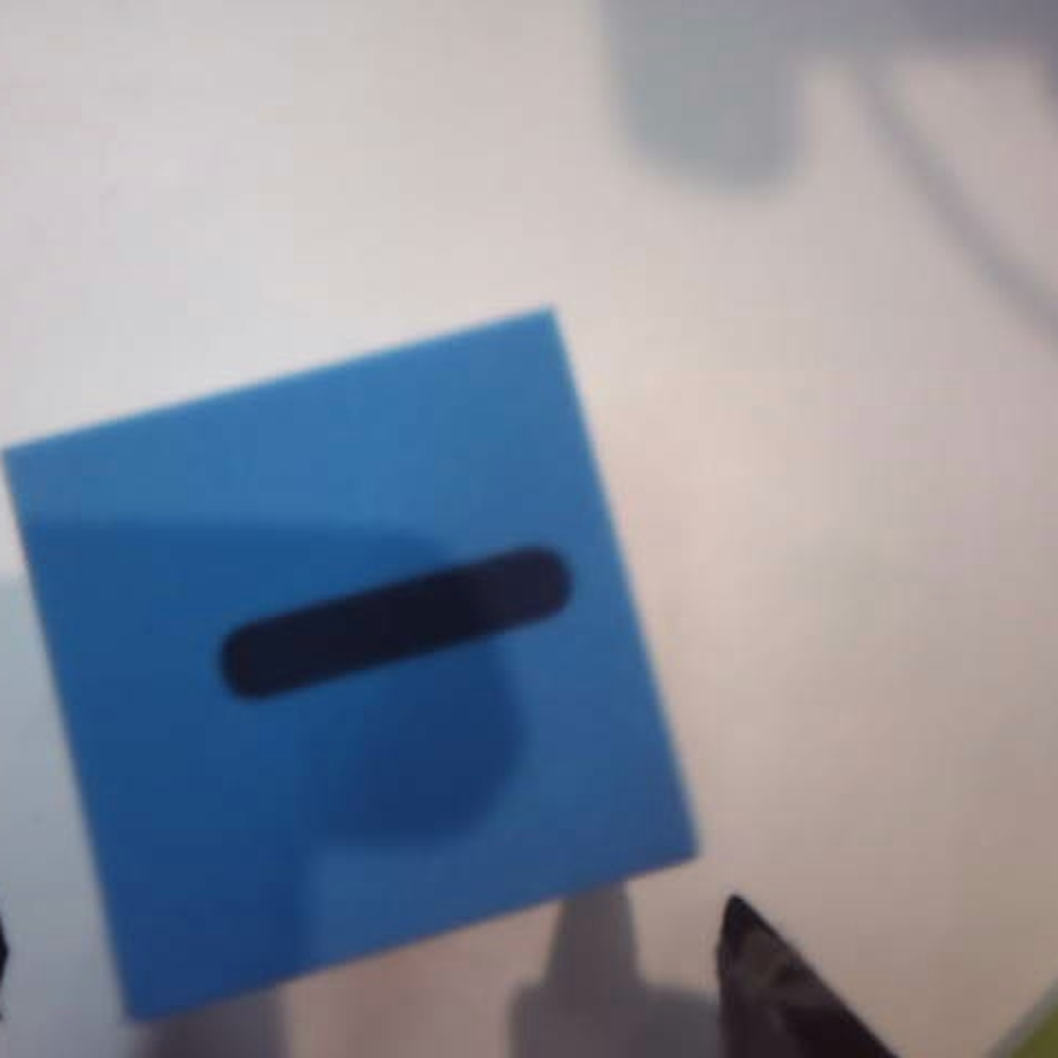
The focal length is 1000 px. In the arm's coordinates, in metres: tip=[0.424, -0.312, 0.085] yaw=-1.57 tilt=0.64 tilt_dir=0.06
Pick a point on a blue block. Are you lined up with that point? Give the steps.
Blue block: at (349, 684)
Where the gripper would land if lowered vertically: (355, 932)
Gap right in the image ≈ 0.000 m
Gap up in the image ≈ 0.024 m
Image right, in the arm's axes = (cos(yaw), sin(yaw)) = (cos(-1.57), sin(-1.57)) = (0.001, -1.000)
Image up, in the arm's axes = (-sin(yaw), cos(yaw)) = (1.000, 0.001)
Move = gap right × image right + gap up × image up = 0.000 × (0.001, -1.000) + 0.024 × (1.000, 0.001) = (0.024, 0.000) m
Goal = tip + move = (0.424, -0.312) + (0.024, 0.000) = (0.448, -0.312) m
Distance to move = √(0.024² + 0.000²) = 0.024 m
Lined up (within 0.02 m)? 0.024 ≥ 0.02, so no
